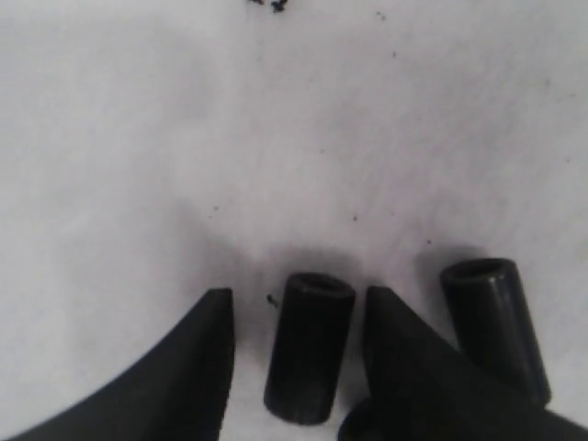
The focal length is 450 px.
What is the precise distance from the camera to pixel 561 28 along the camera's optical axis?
11.0cm

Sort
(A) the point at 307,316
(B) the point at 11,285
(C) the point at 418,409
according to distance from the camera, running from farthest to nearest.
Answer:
(B) the point at 11,285
(A) the point at 307,316
(C) the point at 418,409

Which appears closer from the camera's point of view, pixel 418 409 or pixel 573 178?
pixel 418 409

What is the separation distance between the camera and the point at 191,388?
7.8 cm

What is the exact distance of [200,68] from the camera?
11.6 centimetres

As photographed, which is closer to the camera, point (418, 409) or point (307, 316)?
point (418, 409)

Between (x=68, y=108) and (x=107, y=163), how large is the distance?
0.057 feet

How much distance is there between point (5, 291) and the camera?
0.124 meters

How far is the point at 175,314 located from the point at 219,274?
0.016m

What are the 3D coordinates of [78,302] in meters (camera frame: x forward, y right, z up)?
(0.123, -0.058, -0.027)

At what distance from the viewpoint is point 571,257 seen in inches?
4.51

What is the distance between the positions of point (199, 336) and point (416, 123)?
72 mm

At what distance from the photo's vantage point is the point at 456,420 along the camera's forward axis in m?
0.064

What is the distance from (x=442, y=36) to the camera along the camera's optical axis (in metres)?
0.112

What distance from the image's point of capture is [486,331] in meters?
0.102

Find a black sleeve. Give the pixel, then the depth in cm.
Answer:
(310, 347), 10.3 cm

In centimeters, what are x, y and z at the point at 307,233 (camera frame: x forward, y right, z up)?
(11.8, 0.3, -0.9)
